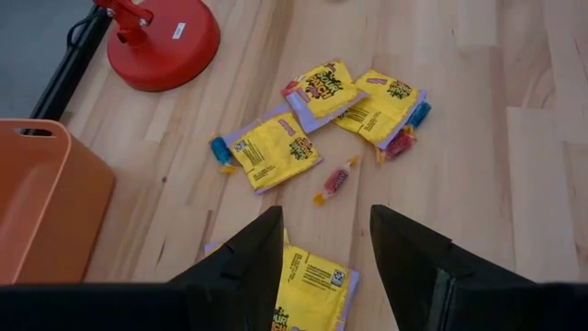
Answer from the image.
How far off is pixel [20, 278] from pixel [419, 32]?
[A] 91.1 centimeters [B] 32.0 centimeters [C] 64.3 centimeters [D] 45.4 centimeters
[D]
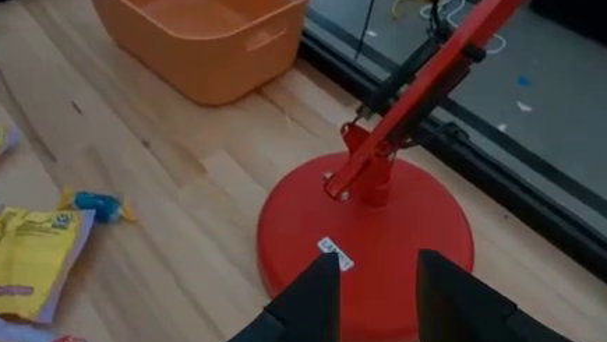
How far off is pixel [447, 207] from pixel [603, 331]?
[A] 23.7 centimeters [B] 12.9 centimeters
[B]
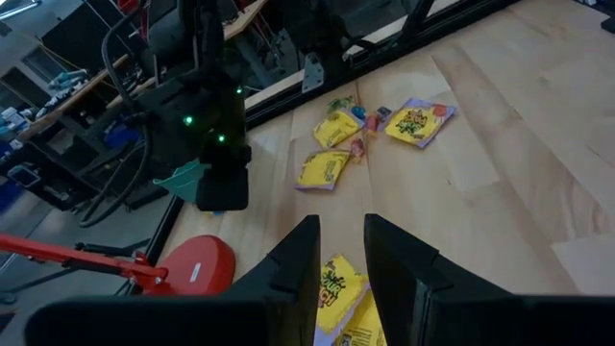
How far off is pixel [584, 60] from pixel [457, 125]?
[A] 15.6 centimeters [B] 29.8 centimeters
[A]
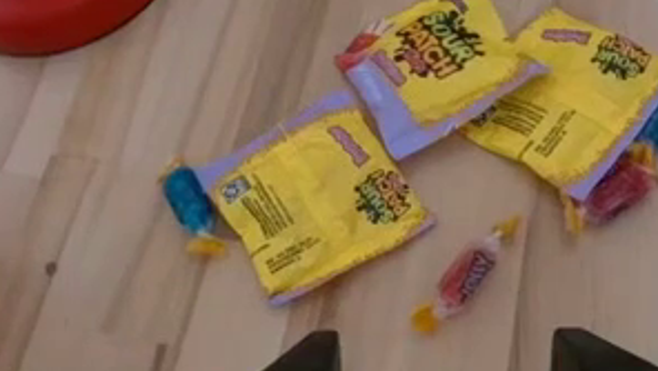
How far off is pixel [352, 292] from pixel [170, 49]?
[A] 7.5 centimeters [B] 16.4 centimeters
[B]
